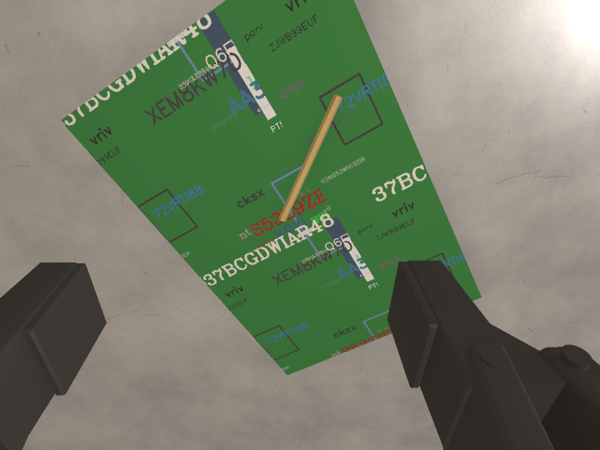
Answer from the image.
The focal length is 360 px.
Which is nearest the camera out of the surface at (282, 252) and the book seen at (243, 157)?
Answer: the book seen at (243, 157)
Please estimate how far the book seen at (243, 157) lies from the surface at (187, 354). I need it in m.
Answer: 0.177 m
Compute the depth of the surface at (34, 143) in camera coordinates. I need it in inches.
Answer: 7.9 in
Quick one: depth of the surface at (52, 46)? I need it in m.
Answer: 0.177 m
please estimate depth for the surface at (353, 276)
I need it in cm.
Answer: 22.7 cm
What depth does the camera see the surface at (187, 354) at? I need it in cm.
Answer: 28.1 cm
